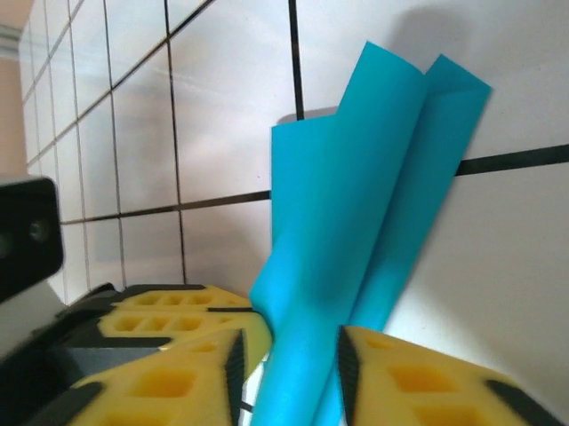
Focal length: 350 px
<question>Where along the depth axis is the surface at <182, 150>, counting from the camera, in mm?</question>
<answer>~200 millimeters</answer>
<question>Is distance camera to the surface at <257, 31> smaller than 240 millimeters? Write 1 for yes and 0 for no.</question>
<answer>1</answer>
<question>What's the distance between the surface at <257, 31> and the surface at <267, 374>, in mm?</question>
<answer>~138 millimeters</answer>
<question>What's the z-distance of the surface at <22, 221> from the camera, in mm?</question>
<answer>~133 millimeters</answer>
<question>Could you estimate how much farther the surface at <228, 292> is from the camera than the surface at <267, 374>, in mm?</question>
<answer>~46 millimeters</answer>
